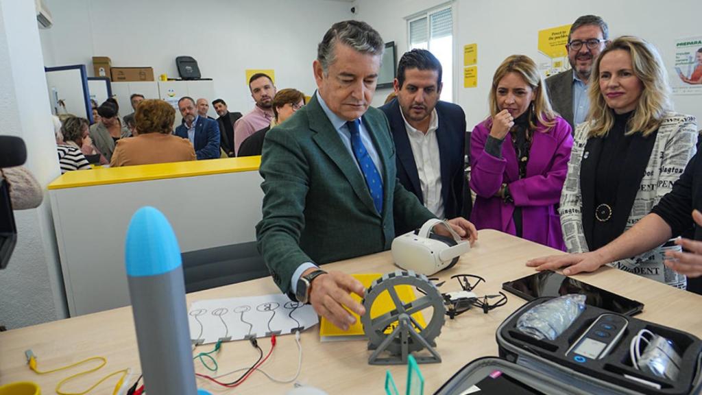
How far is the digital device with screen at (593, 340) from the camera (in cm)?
76.3
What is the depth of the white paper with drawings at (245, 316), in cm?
106.0
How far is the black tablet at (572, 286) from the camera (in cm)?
112.0
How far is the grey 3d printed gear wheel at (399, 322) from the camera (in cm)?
85.7
